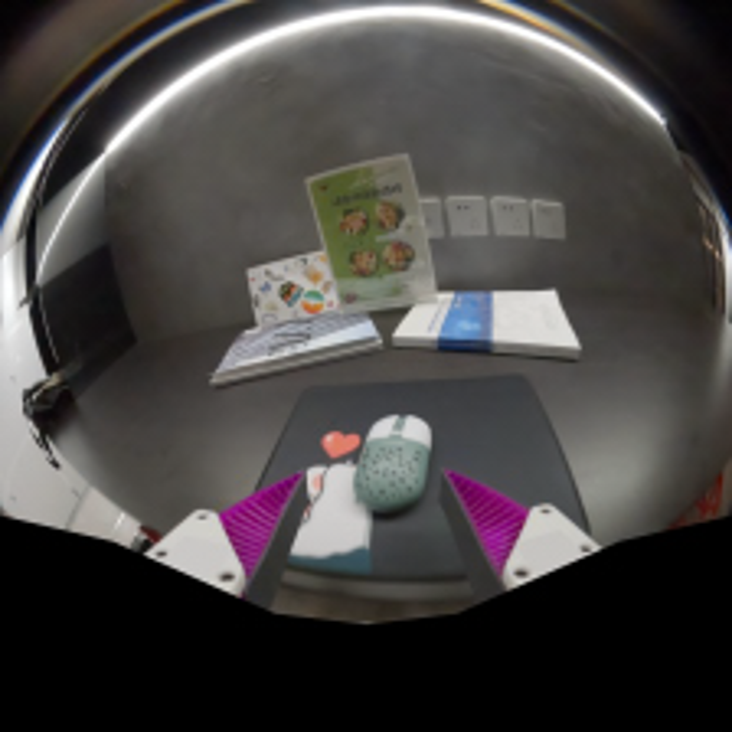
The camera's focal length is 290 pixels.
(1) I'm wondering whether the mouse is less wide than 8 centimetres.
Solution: yep
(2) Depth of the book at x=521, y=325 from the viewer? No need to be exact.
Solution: 41 centimetres
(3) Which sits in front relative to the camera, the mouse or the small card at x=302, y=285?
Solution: the mouse
